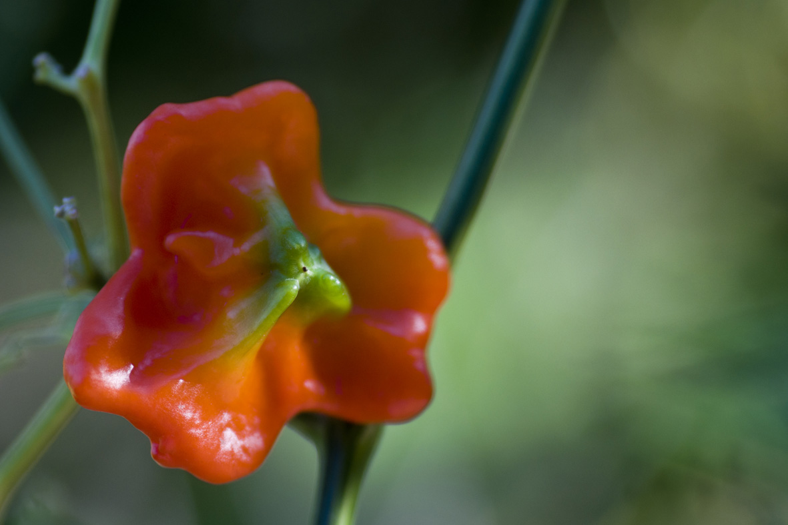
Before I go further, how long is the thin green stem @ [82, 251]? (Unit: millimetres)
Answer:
~13 millimetres.
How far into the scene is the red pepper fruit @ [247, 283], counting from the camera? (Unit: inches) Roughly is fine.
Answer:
~5 inches.
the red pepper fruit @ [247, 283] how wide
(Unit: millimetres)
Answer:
~48 millimetres.
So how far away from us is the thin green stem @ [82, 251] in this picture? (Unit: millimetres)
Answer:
~136 millimetres.
